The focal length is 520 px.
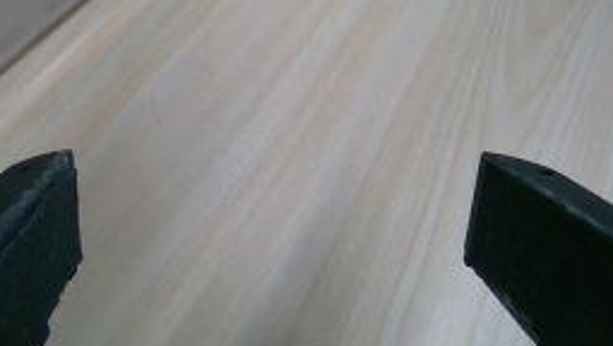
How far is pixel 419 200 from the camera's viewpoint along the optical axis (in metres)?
0.177

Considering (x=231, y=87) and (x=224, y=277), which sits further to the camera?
(x=231, y=87)

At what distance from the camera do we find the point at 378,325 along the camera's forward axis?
0.154 meters

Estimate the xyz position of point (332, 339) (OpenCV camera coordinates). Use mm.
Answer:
(7, 46, 149)

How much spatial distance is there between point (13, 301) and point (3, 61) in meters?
0.130

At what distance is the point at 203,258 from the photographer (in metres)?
0.153

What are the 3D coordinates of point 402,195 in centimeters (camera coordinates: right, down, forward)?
(3.0, 0.7, 17.6)

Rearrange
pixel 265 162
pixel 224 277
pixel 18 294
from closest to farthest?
1. pixel 18 294
2. pixel 224 277
3. pixel 265 162

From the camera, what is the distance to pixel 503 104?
0.669 feet

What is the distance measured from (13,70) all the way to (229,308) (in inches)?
4.47

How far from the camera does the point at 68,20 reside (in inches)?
7.33

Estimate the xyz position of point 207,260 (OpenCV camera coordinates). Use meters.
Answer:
(-0.029, 0.026, 0.153)

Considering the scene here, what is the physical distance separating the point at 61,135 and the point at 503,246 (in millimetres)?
136

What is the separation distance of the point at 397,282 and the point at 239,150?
6.4 cm

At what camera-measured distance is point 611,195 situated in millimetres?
192

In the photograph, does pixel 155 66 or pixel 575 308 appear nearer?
pixel 575 308

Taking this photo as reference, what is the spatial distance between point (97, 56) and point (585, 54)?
0.192 meters

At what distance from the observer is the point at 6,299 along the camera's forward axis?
0.205 ft

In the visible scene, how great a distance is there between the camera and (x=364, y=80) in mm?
198

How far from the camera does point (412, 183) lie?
180 millimetres

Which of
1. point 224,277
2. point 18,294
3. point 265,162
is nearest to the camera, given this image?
point 18,294

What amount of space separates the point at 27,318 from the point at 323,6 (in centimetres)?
17.6
